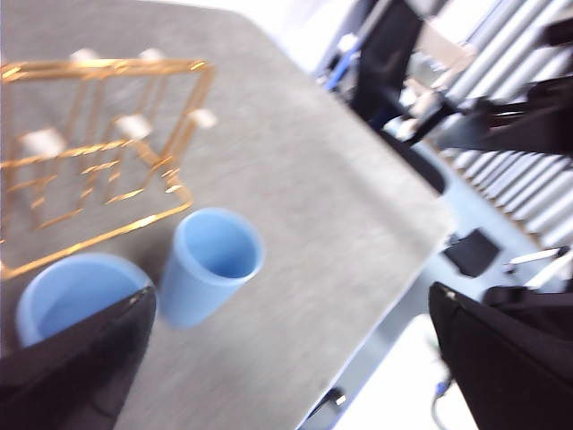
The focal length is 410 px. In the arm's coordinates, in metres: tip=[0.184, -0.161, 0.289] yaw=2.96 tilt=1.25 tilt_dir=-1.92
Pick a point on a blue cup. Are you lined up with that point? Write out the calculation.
Blue cup: pixel (218, 251)
Where the gripper would land, going straight down: below the picture
Gap right in the picture ≈ 0.022 m
Gap up in the picture ≈ 0.216 m
Picture right, in the arm's axes = (cos(yaw), sin(yaw)) = (cos(2.96), sin(2.96)) = (-0.984, 0.181)
Picture up, in the arm's axes = (-sin(yaw), cos(yaw)) = (-0.181, -0.984)
Move = gap right × picture right + gap up × picture up = 0.022 × (-0.984, 0.181) + 0.216 × (-0.181, -0.984) = (-0.061, -0.209) m
New position = tip + move = (0.184, -0.161) + (-0.061, -0.209) = (0.123, -0.370) m
Length of the move = √((-0.061)² + (-0.209)²) = 0.218 m
Lined up (within 0.02 m)? 0.218 ≥ 0.02, so no
